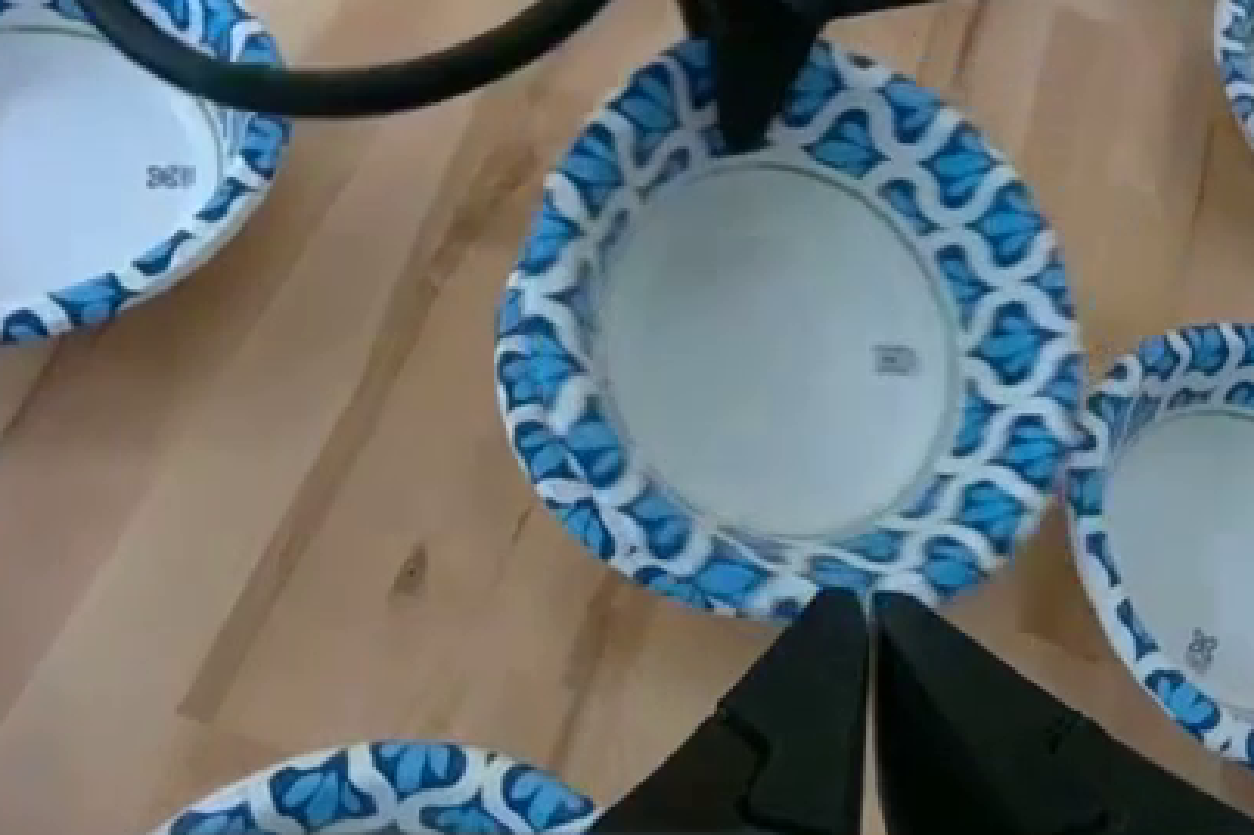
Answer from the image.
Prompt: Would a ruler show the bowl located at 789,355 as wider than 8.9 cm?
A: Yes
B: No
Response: A

